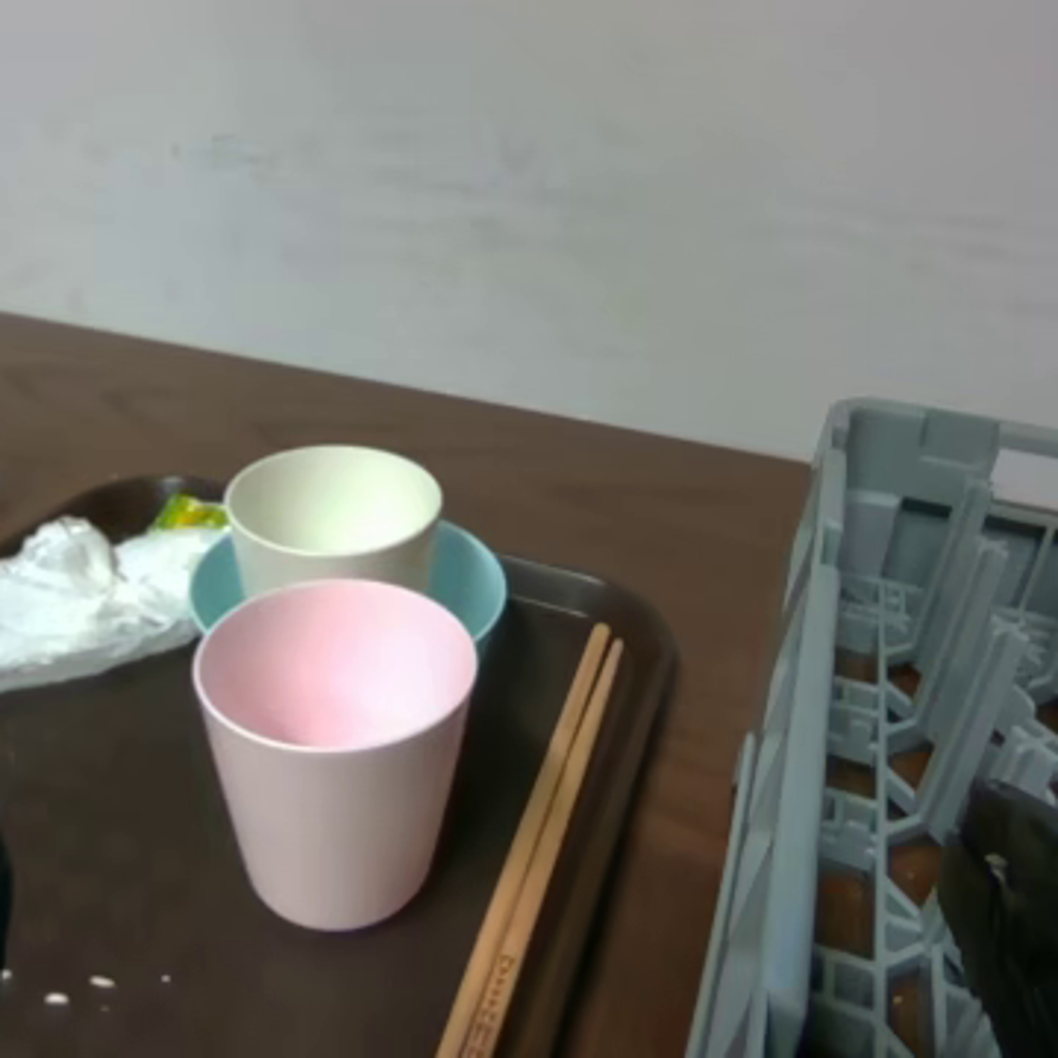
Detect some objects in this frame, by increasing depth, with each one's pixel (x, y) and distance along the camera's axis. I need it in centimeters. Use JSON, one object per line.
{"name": "wooden chopsticks", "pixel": [480, 1006], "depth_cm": 25.8}
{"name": "pink cup", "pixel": [336, 715], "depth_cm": 29.9}
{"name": "white cup", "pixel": [307, 512], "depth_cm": 35.4}
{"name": "blue bowl", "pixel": [468, 580], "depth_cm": 37.5}
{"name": "yellow wrapper", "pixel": [180, 512], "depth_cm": 45.7}

